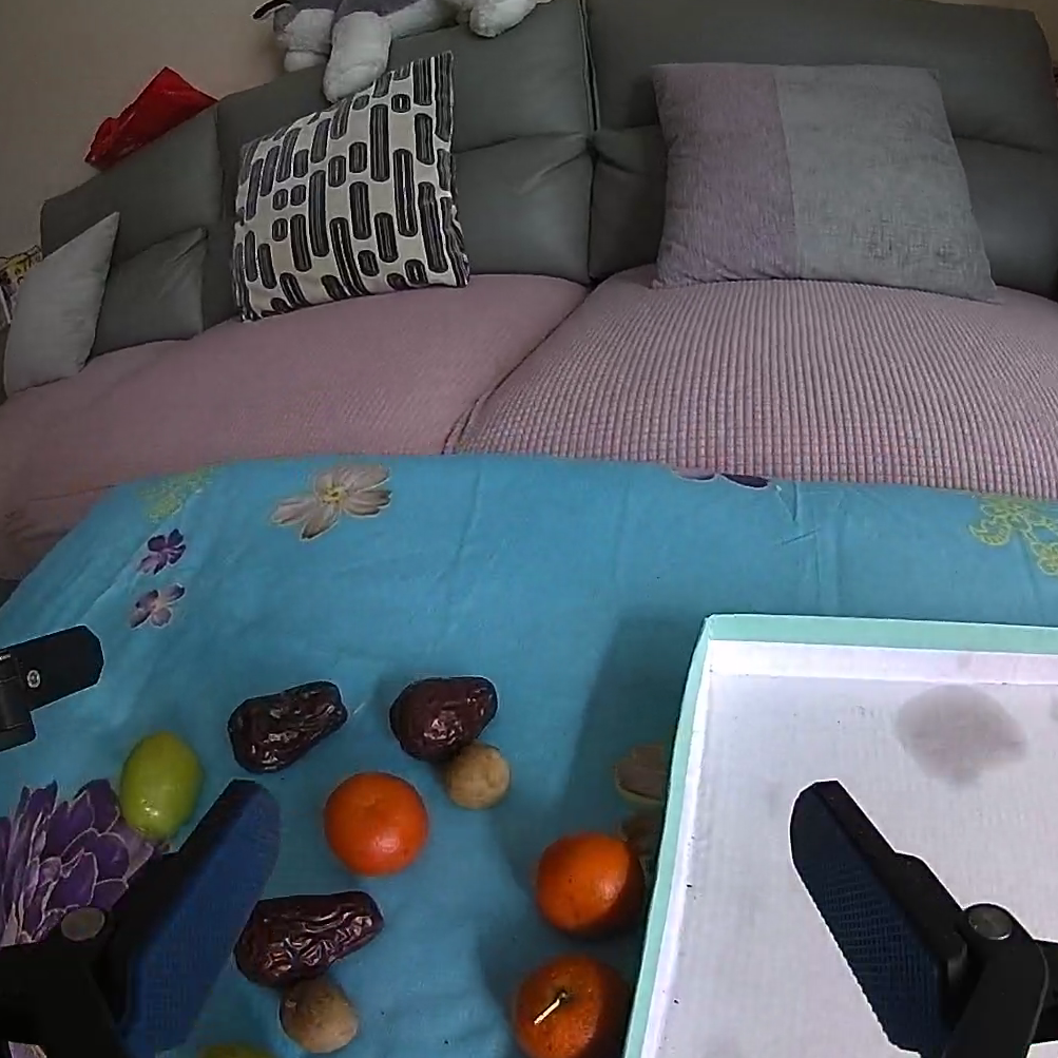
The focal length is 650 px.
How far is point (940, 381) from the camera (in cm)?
40.1
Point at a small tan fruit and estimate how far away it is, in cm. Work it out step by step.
Pixel: (478, 777)
Edge pixels: (451, 800), (503, 757)
Apparent size = √((503 - 451)² + (800 - 757)²) = 67 px
Physical size ≈ 2.5 cm
Depth = focal length · physical size / apparent size = 650 · 2.5 / 67 = 24.3 cm
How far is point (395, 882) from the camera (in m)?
0.215
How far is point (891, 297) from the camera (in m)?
0.528
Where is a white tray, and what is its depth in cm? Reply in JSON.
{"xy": [765, 1050], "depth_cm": 14.9}
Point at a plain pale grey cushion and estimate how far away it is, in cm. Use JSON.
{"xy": [56, 311], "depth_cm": 101.5}
